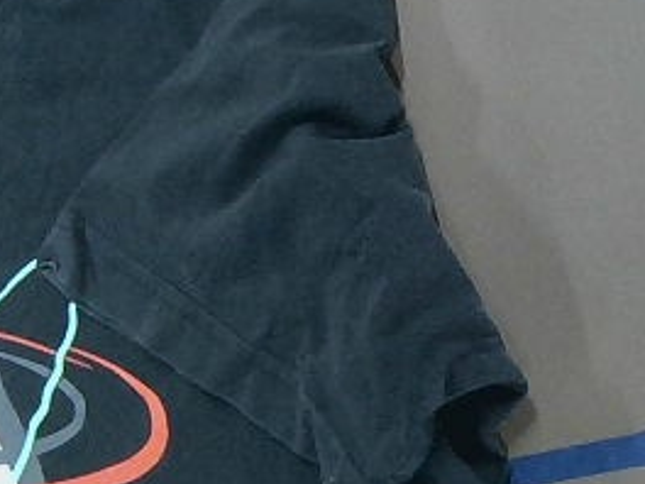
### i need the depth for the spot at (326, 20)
Approx. 39cm

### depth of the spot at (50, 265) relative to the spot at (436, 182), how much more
Approx. 8cm

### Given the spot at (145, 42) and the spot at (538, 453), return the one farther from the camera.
The spot at (145, 42)

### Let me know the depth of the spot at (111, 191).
Approx. 44cm

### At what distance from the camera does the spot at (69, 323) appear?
Approx. 45cm

